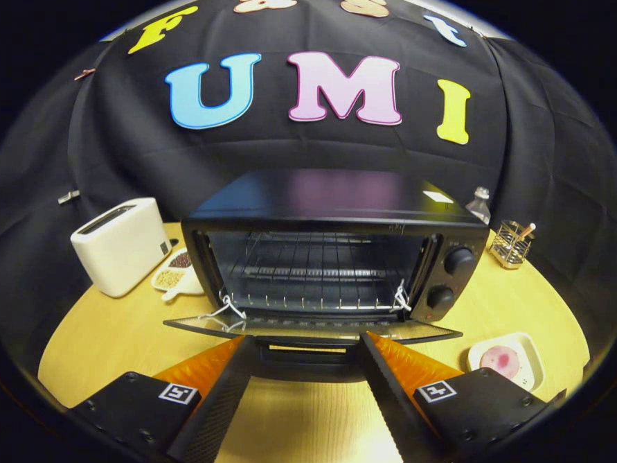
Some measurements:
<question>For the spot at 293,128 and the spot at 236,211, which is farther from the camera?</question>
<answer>Between the spot at 293,128 and the spot at 236,211, the one lying at greater depth is the spot at 293,128.</answer>
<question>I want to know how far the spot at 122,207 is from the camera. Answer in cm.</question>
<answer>Relative to the camera, the spot at 122,207 sits at a depth of 40.6cm.</answer>
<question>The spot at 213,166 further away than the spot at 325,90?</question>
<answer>Yes</answer>
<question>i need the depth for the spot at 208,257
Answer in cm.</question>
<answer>The estimated depth of the spot at 208,257 from the camera is 24.2cm.</answer>
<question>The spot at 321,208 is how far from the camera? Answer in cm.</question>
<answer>In camera coordinates, the spot at 321,208 has a depth of 21.6cm.</answer>
